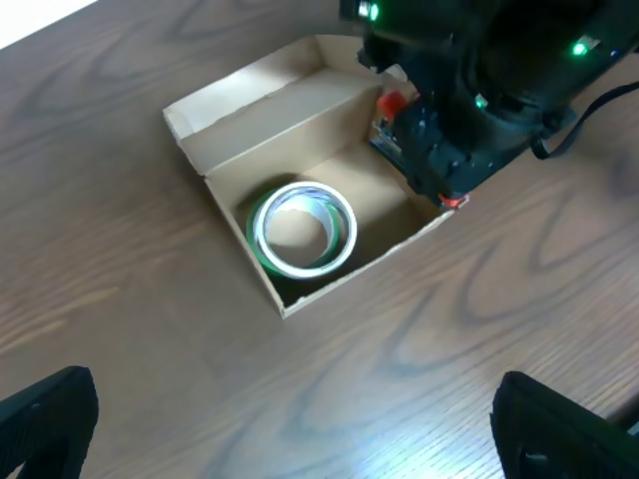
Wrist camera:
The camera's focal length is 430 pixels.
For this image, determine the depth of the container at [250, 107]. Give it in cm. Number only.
49.1

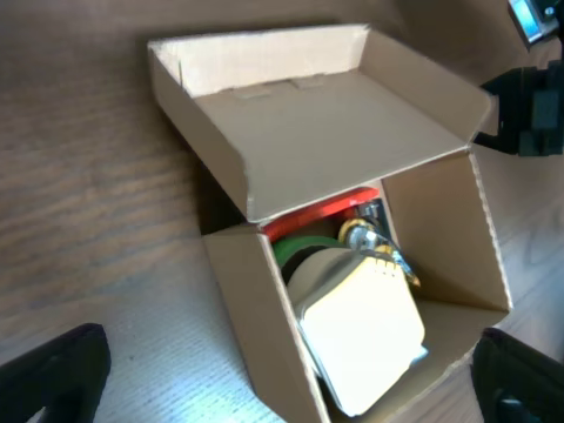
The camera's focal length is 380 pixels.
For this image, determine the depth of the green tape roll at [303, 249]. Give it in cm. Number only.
26.0

